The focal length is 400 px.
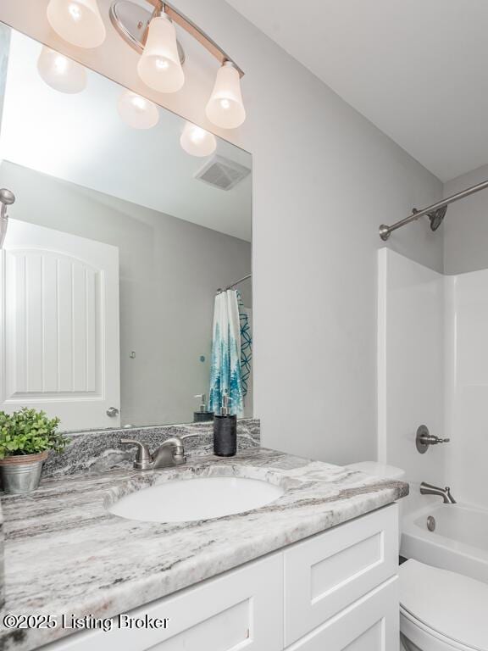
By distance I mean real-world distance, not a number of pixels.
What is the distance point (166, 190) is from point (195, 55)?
47cm

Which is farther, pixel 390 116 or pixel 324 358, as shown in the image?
pixel 390 116

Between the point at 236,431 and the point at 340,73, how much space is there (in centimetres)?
158

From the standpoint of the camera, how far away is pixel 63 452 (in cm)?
95

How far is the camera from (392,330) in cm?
207

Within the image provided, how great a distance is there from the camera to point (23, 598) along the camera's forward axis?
0.46 m

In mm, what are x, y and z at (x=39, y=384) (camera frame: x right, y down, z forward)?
(-485, 140, 954)

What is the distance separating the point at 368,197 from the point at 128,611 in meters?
1.98

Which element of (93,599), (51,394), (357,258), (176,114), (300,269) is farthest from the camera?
(357,258)

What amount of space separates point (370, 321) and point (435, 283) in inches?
31.6

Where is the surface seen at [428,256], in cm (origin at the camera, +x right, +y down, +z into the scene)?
(119, -45, 260)

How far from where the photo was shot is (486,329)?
8.10 feet

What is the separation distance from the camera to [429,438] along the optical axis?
226 centimetres

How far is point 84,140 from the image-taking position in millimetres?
1064

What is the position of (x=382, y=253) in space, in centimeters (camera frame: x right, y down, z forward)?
(71, -37, 207)

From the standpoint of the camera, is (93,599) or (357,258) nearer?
(93,599)

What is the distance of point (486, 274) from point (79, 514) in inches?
102

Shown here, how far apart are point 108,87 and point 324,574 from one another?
1.28 meters

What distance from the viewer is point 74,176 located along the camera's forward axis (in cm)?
104

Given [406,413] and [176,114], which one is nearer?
[176,114]

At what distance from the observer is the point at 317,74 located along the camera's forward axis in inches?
69.2

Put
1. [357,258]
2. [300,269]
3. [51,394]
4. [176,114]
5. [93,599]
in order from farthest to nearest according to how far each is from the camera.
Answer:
[357,258], [300,269], [176,114], [51,394], [93,599]

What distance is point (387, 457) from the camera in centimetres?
195
